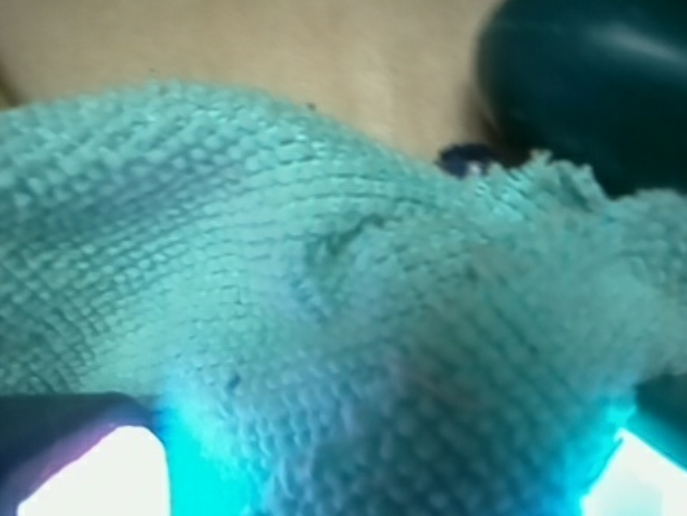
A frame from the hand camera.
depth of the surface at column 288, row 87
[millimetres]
74 millimetres
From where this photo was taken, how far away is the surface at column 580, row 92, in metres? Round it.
0.06 metres
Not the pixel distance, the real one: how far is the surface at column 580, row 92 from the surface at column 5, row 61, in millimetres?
83 millimetres
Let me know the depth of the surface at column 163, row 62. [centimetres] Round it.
8 centimetres
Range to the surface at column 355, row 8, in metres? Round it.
0.08 metres
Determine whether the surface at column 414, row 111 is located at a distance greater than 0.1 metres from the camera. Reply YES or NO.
NO
